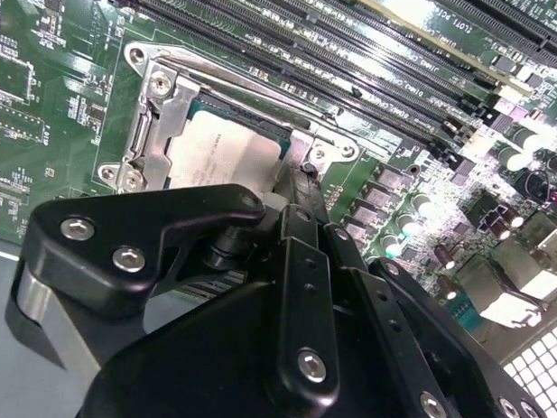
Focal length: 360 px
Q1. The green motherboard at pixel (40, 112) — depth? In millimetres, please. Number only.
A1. 150

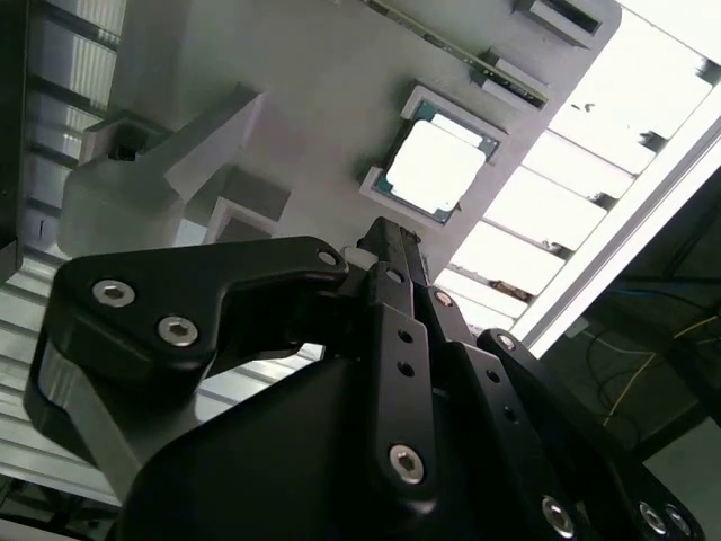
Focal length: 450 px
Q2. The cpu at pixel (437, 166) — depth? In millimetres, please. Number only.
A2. 237

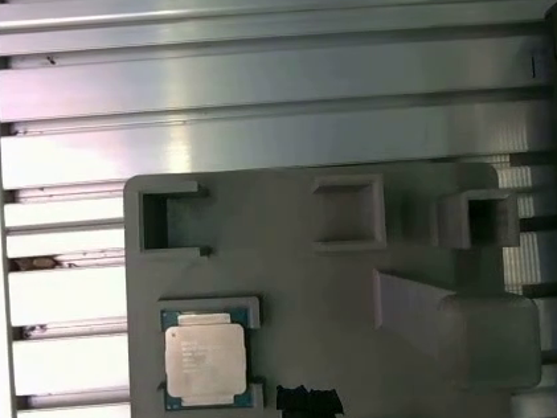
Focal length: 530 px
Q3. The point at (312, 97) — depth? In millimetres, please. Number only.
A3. 311

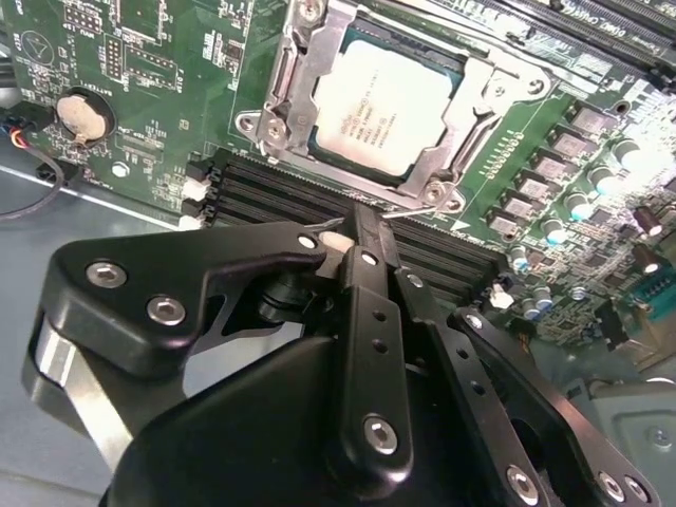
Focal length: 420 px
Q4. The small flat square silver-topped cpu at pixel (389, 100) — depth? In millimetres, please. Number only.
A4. 150

